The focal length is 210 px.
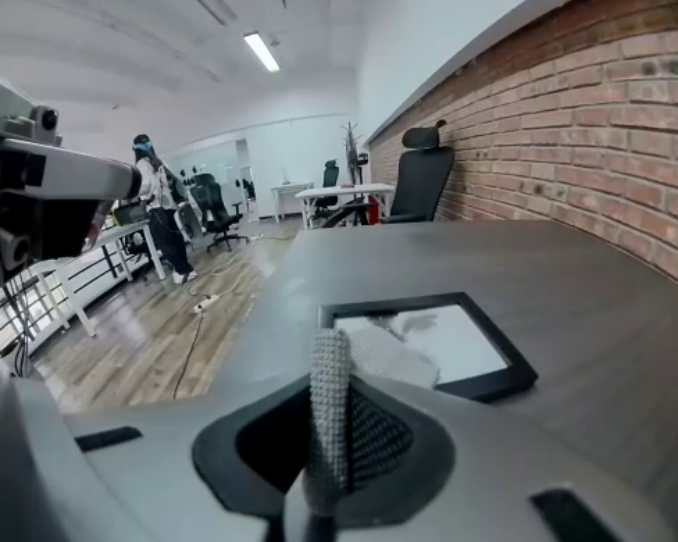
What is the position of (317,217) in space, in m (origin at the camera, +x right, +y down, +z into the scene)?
(-0.438, -1.105, 4.222)

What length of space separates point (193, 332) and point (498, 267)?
1739 millimetres

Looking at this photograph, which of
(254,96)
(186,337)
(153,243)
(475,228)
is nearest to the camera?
(475,228)

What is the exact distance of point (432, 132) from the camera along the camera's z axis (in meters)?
1.032

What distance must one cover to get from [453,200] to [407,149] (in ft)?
3.400

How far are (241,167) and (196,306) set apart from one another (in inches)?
164.72

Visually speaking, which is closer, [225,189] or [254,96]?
[254,96]

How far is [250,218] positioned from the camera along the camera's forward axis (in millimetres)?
5052

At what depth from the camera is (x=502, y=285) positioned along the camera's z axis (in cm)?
23.4

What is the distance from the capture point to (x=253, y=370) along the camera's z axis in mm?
149

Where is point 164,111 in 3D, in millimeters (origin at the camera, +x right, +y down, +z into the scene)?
(-4225, -3928, 3418)

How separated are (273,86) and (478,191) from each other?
4.809 m

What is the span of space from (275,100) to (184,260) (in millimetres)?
3852

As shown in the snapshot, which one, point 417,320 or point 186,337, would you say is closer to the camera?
point 417,320

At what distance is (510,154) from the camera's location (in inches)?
25.95

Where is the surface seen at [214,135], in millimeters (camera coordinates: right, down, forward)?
(-2849, -3154, 3891)

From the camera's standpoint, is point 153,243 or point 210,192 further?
point 210,192

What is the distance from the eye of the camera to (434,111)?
120.4 centimetres

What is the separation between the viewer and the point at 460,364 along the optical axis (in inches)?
5.17

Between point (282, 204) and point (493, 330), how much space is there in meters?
5.145

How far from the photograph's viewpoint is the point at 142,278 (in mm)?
2328

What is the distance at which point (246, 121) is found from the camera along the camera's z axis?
12.495ft

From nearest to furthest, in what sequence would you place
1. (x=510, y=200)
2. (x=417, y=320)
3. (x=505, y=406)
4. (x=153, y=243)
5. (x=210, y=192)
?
(x=505, y=406) → (x=417, y=320) → (x=510, y=200) → (x=153, y=243) → (x=210, y=192)
